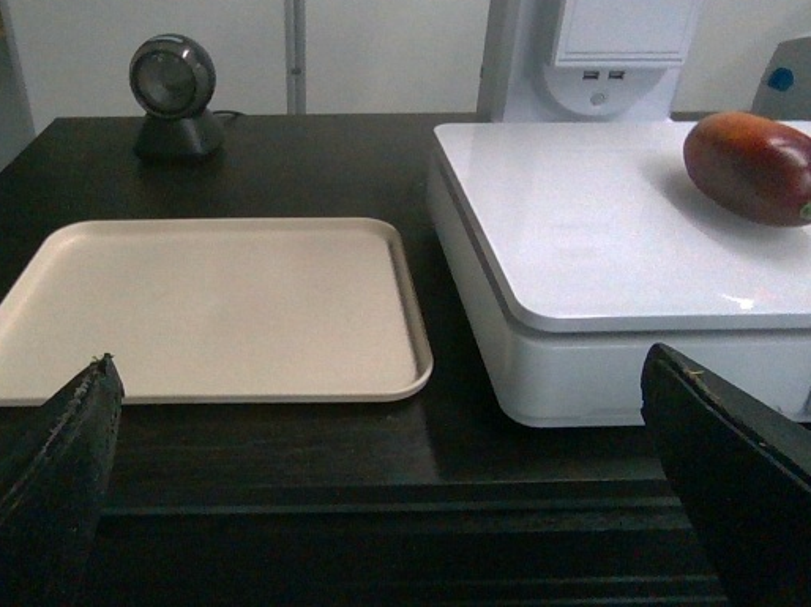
<question>What depth would a depth sensor at the camera report for the mango at (748, 164)?</question>
<answer>37.9cm</answer>
<question>Exercise: find the lateral displacement from the fingertips to the mango at (748, 164).</question>
<answer>right by 24.8cm</answer>
